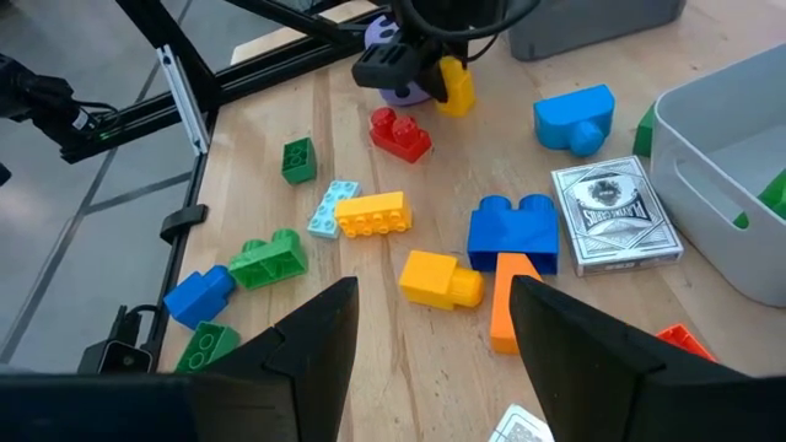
Question: Suppose the planner mirrors the frame horizontally. Which side, right or left, holds the white packet at (609, 211)?
Answer: Left.

Question: If the photo were mistakenly rotated 180 degrees and then flipped top-to-bottom, which side of centre would the white packet at (609, 211) be on, right or left?
Answer: Left.

